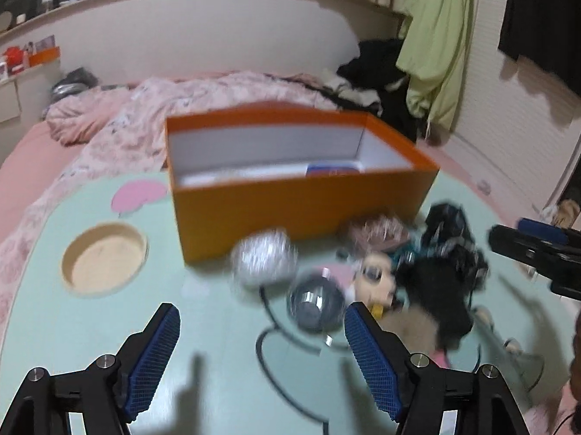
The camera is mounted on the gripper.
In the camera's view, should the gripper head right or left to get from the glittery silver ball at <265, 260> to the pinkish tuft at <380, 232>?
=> Right.
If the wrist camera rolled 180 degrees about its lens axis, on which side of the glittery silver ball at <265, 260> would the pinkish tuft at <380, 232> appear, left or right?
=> Left.
